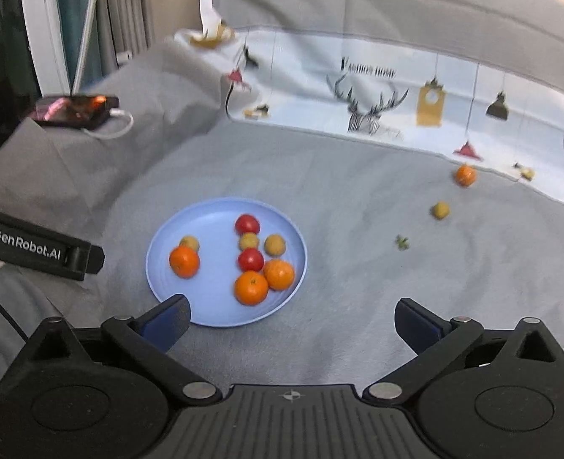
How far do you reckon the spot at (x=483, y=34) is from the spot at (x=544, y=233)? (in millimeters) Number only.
443

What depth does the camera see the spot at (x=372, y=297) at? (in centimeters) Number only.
36.5

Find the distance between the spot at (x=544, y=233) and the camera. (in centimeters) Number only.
43.3

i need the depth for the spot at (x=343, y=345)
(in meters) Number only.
0.321

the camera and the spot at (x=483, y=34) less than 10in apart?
no

